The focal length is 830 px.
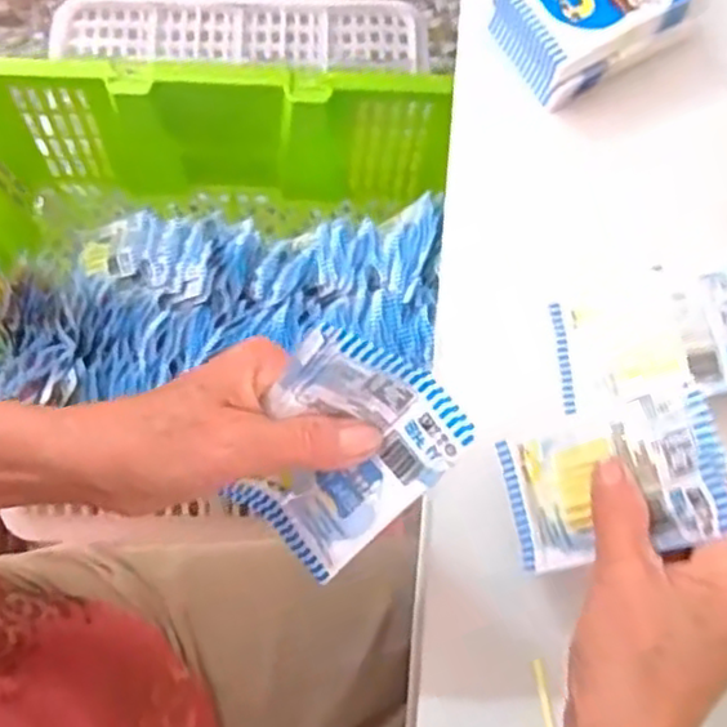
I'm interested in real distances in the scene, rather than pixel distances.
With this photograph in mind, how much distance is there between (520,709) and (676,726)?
12.7 centimetres

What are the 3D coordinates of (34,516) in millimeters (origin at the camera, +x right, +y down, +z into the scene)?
(-297, 138, 734)

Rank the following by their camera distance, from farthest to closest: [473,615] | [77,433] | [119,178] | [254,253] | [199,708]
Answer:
[119,178], [254,253], [199,708], [473,615], [77,433]

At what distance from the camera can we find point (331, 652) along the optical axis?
1.761ft

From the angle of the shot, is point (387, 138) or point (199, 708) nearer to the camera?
point (199, 708)

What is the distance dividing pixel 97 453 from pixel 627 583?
0.208 m

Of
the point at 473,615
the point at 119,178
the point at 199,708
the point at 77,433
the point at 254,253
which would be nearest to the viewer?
the point at 77,433

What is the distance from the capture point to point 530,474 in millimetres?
400

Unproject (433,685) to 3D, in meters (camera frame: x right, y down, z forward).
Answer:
(0.034, 0.160, 0.413)

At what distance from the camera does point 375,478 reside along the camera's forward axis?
33.7 cm

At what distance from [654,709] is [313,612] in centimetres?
28.7

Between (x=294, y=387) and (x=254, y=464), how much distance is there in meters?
0.034

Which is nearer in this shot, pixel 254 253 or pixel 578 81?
pixel 578 81

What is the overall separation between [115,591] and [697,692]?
1.109ft

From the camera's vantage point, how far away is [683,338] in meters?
0.435

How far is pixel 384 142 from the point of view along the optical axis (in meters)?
0.782

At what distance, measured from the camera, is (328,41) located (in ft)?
3.035

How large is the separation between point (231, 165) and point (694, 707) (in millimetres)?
660

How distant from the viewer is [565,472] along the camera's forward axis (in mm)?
384

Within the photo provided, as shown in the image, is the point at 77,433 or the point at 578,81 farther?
the point at 578,81

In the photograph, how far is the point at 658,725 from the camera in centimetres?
29.0

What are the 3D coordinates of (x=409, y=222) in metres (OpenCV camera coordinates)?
(0.041, -0.129, 0.760)

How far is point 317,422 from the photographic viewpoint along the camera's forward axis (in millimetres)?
334
